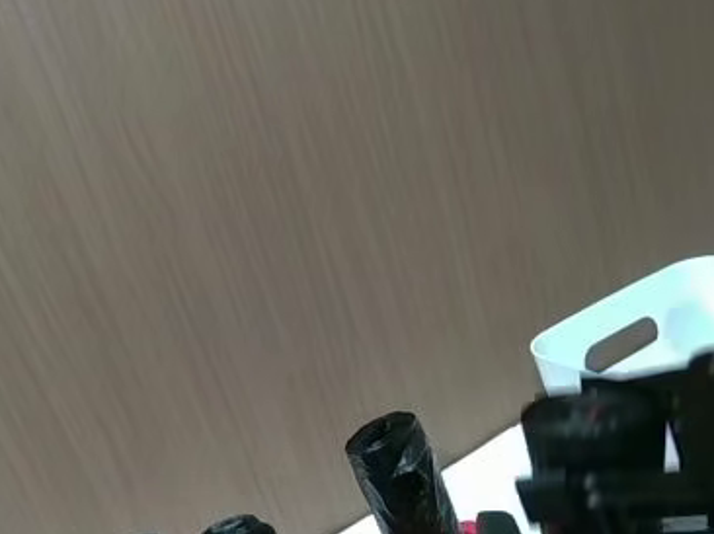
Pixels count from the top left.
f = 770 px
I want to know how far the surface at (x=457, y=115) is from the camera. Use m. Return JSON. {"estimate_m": 0.64}
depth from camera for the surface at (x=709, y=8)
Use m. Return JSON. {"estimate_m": 0.77}
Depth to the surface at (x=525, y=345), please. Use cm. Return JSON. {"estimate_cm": 70}
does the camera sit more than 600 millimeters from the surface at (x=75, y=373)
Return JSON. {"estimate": false}
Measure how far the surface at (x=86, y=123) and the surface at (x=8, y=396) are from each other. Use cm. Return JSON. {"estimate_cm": 19}
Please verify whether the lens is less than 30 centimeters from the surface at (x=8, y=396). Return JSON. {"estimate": false}
